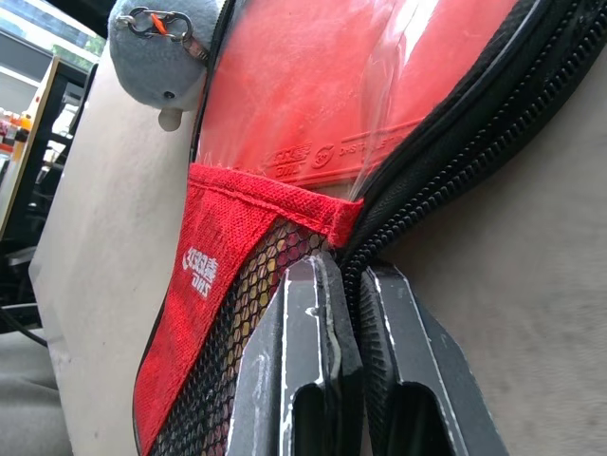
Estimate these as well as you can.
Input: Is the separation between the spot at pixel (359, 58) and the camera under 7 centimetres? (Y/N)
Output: N.
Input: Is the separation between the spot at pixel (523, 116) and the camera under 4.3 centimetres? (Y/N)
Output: N.
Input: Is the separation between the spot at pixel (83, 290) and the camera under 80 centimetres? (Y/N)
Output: Y.
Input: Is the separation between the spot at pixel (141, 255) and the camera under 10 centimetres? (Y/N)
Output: N.
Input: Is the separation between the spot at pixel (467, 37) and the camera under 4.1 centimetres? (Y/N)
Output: N.
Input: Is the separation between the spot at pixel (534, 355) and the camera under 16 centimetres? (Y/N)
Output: Y.
